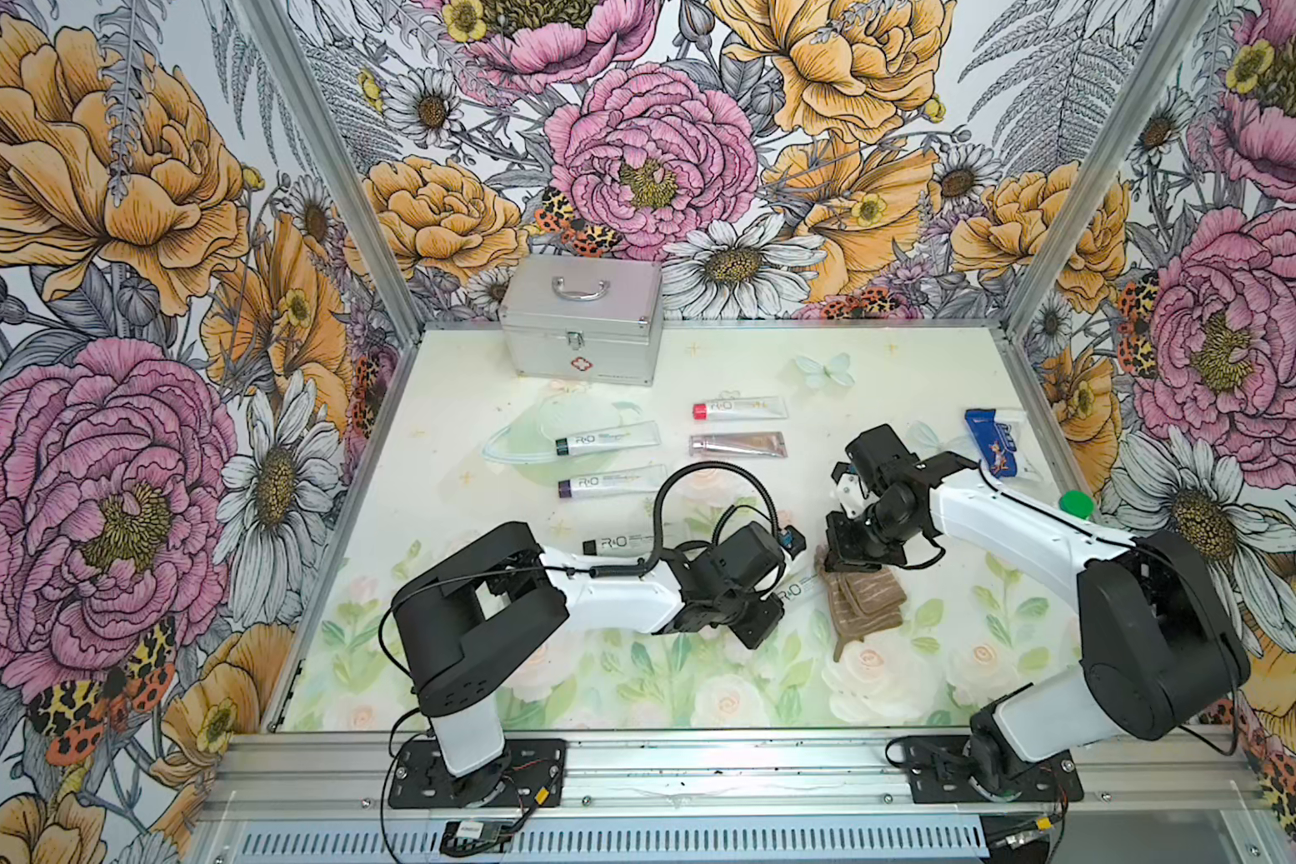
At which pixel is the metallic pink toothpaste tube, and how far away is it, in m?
(764, 443), 1.056 m
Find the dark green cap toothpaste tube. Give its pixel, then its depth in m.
(625, 436), 1.057 m
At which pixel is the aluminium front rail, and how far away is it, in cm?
(632, 796), 74.4 cm
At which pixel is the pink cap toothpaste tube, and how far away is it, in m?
(750, 408), 1.092 m
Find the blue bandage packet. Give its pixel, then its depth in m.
(996, 440), 1.027 m
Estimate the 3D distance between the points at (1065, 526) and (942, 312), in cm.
81.2
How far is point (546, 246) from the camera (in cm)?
113.6
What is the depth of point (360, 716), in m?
0.800
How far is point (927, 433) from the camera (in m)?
1.080
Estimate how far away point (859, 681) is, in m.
0.825
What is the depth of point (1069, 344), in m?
1.109
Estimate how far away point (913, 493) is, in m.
0.658
